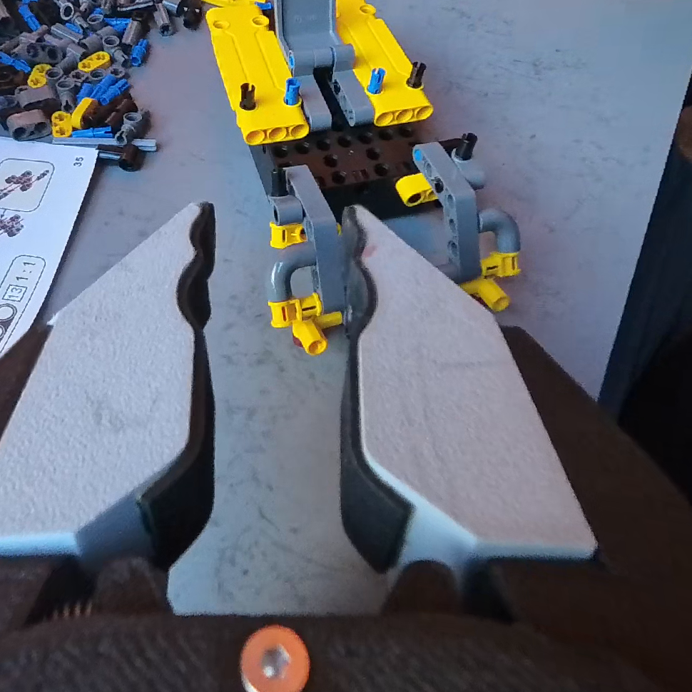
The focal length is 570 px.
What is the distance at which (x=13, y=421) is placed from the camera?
0.074 meters

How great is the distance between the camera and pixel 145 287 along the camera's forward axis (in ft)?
0.321

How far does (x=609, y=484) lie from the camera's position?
0.253ft

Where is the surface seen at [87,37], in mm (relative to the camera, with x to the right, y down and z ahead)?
(-115, -137, 224)

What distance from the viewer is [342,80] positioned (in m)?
0.202

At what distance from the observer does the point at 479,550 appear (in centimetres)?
6.9

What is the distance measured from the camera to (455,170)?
0.189 meters

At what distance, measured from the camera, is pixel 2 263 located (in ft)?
0.589

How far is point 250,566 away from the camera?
16.1cm

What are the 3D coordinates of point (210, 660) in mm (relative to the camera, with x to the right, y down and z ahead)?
(-13, 27, 54)

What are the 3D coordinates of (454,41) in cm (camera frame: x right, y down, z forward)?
(5.3, -15.7, 27.9)

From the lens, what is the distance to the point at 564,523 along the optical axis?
0.072 meters
